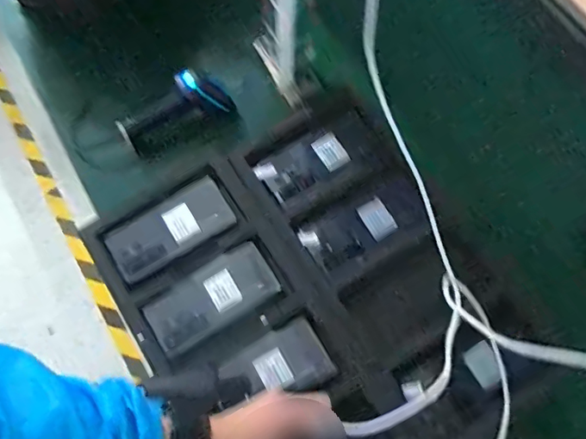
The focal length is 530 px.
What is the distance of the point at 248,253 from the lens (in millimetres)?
696

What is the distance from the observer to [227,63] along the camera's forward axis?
0.855 m

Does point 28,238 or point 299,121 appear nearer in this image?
point 299,121

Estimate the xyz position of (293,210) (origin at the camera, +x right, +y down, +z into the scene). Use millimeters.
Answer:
(0, -13, 748)

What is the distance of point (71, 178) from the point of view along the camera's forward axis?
157.9cm

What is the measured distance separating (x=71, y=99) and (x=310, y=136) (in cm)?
38.1

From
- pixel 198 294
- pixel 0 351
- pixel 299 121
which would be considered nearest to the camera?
pixel 0 351

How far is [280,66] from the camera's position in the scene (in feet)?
2.584

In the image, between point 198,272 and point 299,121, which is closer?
point 198,272

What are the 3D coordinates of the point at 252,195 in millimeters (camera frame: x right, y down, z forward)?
(-58, -33, 743)

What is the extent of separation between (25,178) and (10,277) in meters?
0.307

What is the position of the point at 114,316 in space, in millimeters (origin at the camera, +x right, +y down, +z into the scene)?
(-496, 269, 1452)

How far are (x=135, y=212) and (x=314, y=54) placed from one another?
34.2 cm

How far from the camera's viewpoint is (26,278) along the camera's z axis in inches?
58.31

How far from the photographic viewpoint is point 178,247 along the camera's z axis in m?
0.704

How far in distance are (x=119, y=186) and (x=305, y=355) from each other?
35.7cm

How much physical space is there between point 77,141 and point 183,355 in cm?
36.0

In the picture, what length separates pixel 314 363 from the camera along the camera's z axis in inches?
25.82

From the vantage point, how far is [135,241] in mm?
704

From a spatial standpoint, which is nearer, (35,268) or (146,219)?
(146,219)

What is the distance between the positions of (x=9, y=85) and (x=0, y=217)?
1.554ft

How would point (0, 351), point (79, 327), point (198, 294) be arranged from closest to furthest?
point (0, 351), point (198, 294), point (79, 327)

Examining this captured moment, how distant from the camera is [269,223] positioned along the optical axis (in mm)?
724
